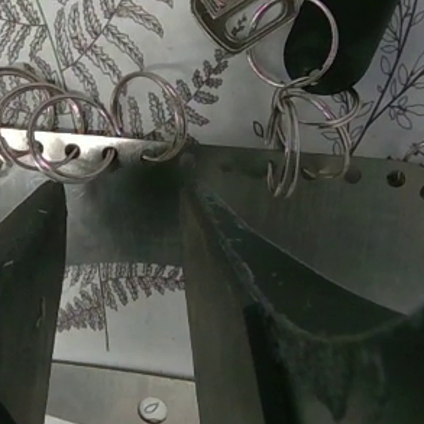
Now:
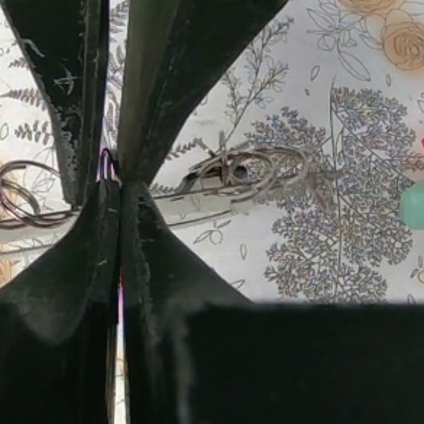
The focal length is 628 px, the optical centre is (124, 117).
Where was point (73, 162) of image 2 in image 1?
moved
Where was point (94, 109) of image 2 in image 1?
moved
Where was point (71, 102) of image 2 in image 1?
moved
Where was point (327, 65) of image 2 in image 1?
out of view
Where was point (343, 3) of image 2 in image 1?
out of view
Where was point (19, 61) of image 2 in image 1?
out of view
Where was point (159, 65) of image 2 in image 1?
moved
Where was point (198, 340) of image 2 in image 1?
on the gripper
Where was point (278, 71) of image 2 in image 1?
out of view
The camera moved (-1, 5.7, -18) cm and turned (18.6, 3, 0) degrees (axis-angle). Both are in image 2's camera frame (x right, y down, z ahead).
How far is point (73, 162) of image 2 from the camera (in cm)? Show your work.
Match in image 1: it moved, so can't triangulate
Depth: about 14.2 cm
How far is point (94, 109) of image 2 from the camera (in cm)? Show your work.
Match in image 1: it moved, so can't triangulate
Depth: about 13.1 cm
